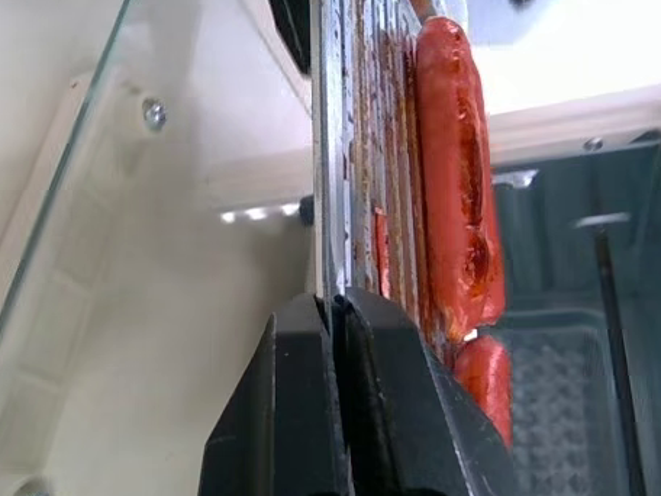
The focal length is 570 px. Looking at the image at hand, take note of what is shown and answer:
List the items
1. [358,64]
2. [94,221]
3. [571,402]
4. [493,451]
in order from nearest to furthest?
[493,451]
[358,64]
[94,221]
[571,402]

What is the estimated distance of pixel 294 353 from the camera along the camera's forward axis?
0.237 feet

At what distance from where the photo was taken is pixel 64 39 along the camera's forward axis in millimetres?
198

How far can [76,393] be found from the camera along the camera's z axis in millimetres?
180

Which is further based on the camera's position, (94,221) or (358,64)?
(94,221)

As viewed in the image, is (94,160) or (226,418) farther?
(94,160)

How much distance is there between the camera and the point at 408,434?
62 mm

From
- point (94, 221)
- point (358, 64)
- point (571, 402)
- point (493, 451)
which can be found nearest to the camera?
point (493, 451)

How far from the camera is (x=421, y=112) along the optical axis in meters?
0.177

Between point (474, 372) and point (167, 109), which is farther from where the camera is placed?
point (167, 109)

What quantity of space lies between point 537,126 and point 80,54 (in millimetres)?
194

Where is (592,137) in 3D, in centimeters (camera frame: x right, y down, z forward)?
(11.3, -4.8, 25.5)

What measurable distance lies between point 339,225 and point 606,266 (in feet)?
0.775

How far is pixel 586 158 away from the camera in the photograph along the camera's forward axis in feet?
0.849

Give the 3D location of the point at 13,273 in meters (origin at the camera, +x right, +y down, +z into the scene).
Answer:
(-0.095, 0.008, 0.166)

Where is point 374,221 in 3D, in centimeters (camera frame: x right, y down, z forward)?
(1.0, -0.6, 12.9)

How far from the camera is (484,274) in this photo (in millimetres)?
162

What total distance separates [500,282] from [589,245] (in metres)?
0.155

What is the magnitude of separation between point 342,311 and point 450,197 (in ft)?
0.281

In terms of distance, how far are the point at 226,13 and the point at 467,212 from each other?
0.686 feet

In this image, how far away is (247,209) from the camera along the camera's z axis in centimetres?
30.0

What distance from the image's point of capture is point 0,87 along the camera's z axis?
17.2 cm

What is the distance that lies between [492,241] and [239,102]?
18.9 cm
